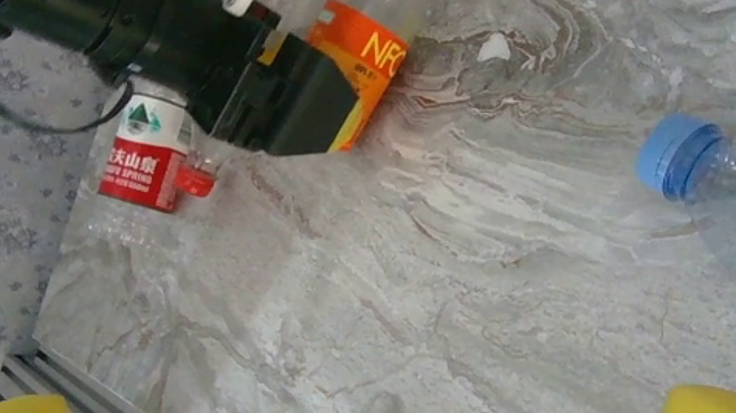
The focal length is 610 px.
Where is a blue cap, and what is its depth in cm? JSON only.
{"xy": [684, 138], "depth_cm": 22.1}
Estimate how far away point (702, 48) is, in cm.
27.1
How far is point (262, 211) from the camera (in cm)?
45.3
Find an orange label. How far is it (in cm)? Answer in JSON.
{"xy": [366, 51], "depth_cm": 34.8}
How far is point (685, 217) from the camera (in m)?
0.257
